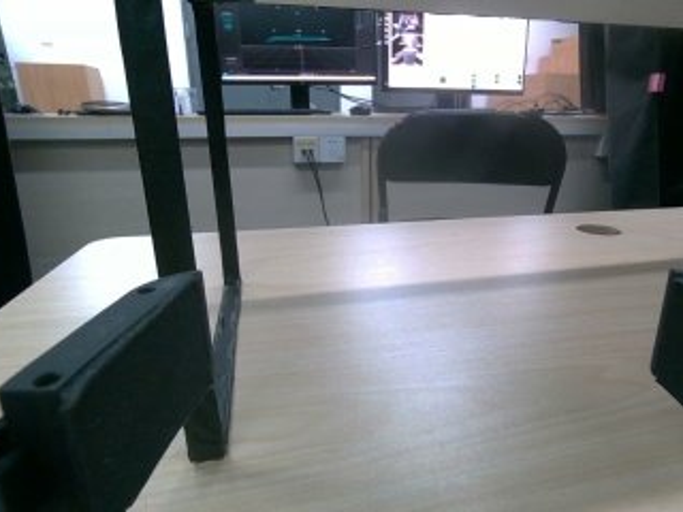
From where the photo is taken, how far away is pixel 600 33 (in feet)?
5.644

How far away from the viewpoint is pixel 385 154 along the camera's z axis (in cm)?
108.3

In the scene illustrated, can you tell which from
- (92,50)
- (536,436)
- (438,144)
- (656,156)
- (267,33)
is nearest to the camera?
(536,436)

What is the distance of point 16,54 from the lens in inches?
138.14

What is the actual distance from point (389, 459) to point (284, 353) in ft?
0.362

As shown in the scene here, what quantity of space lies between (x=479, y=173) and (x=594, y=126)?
2.664 feet

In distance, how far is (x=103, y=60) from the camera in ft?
11.677

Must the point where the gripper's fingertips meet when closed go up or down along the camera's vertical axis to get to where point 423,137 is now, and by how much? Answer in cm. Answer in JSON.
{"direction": "up", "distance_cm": 27.5}

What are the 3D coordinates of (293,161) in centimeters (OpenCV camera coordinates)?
(-15.4, -31.1, 154.7)

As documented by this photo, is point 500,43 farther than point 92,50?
No

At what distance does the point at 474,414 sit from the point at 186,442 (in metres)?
0.133

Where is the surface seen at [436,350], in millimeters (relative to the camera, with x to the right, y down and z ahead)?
(59, 59, 285)

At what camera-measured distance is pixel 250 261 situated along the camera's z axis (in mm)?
454

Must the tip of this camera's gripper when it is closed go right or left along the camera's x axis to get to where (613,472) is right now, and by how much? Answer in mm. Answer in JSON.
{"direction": "right", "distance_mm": 92}

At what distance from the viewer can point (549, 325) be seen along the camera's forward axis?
1.013ft

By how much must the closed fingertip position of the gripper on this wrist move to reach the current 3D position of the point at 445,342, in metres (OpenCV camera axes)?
(0.046, 0.048, 0.182)

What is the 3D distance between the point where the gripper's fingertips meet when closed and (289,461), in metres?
0.128

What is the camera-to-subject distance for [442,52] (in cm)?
177.4

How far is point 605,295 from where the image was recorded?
0.354 meters

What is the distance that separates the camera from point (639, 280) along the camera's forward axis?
1.246 feet

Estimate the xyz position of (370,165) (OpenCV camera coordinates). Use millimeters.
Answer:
(101, -309, 1586)

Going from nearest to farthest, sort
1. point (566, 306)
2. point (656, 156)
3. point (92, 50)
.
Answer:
point (566, 306) → point (656, 156) → point (92, 50)

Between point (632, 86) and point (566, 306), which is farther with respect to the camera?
point (632, 86)

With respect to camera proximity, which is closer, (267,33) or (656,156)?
(656,156)

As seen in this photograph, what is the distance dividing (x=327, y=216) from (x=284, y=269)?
1.200m

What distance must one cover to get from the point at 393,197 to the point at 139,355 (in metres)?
1.503

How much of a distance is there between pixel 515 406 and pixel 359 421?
0.079 metres
